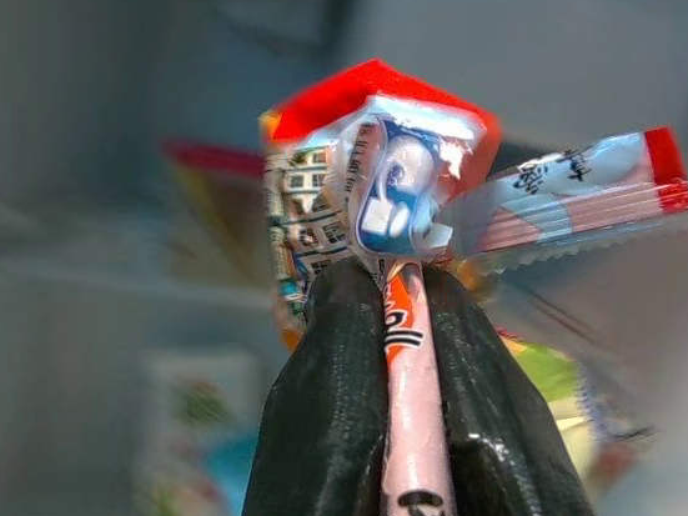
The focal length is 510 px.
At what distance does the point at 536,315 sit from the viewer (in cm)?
36.4

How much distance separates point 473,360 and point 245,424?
0.295 m

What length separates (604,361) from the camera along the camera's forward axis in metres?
0.306

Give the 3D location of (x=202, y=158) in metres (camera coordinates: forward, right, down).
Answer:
(0.264, -0.074, -0.053)

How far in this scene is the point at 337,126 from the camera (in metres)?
0.104

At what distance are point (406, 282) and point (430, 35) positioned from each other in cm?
20.9

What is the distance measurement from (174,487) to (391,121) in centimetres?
30.6

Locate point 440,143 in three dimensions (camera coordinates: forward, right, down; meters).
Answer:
(0.088, 0.017, -0.020)

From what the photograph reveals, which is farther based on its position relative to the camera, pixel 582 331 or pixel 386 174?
pixel 582 331

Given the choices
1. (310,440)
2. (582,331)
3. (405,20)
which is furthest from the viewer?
(582,331)

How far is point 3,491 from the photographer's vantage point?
0.296 m

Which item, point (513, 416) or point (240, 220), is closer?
point (513, 416)

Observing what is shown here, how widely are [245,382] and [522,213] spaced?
28.6 cm

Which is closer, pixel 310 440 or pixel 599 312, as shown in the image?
pixel 310 440

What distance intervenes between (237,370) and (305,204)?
0.830 ft

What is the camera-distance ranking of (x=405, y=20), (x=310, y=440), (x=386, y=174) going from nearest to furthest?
(x=310, y=440)
(x=386, y=174)
(x=405, y=20)

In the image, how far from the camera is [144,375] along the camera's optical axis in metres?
0.335

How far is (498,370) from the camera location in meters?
0.066

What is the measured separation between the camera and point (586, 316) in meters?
0.326

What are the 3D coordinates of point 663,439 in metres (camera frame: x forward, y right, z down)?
(0.264, 0.166, 0.094)

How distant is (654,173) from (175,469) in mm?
325

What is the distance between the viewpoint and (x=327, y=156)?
102mm

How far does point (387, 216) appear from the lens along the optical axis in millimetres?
84
